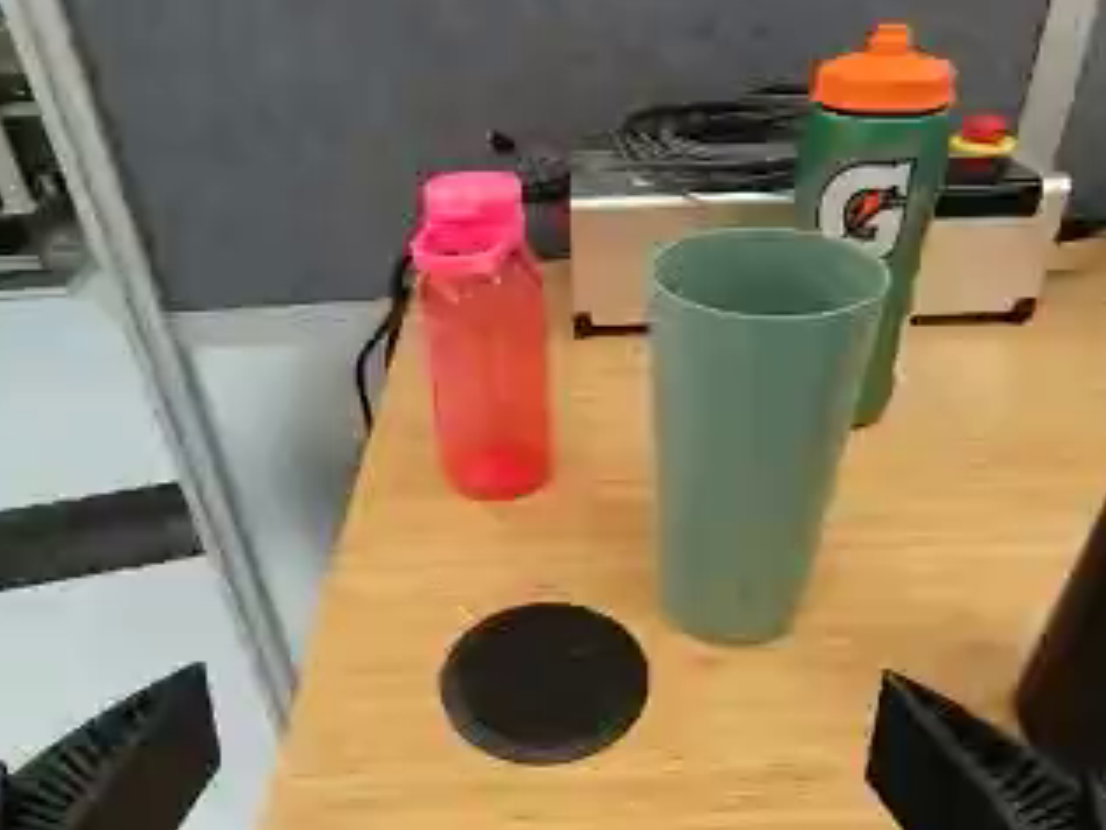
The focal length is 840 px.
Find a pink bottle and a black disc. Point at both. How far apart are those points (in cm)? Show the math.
Pink bottle: at (484, 369), depth ≈ 43.8 cm
Black disc: at (544, 688), depth ≈ 36.8 cm
Difference in the image plane ≈ 15.4 cm
Depth difference = 43.8 - 36.8 = 7.0 cm
Total distance = √(difference in the image plane² + depth difference²) = √(15.4² + 7.0²) = 16.9 cm
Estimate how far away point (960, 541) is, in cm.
43.7
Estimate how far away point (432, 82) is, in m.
0.733
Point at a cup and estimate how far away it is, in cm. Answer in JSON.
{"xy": [764, 446], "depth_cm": 31.5}
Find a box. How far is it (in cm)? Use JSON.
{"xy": [995, 260], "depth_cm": 60.0}
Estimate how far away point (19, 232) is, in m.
2.699
